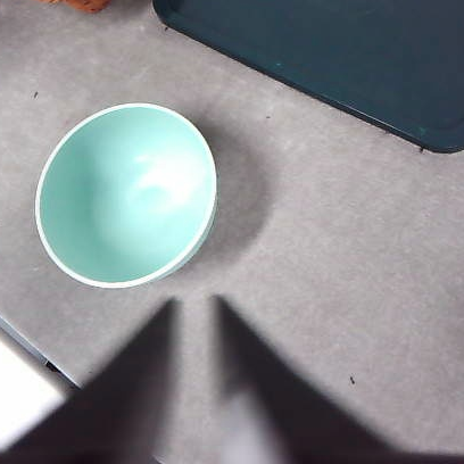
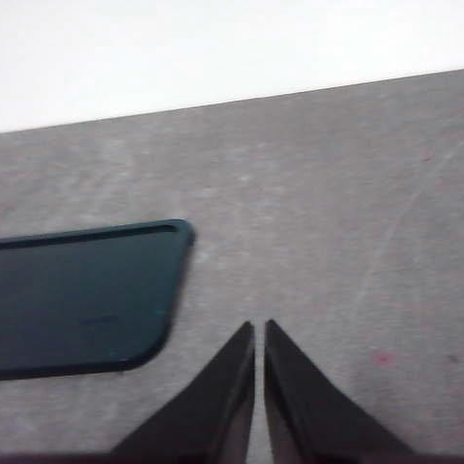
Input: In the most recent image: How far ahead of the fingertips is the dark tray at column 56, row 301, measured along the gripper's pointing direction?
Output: 18.7 cm in the pointing direction.
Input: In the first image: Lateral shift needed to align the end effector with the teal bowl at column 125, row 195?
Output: 5.0 cm left, approximately.
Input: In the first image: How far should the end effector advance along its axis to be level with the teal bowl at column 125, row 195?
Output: The teal bowl at column 125, row 195: 24.1 cm.
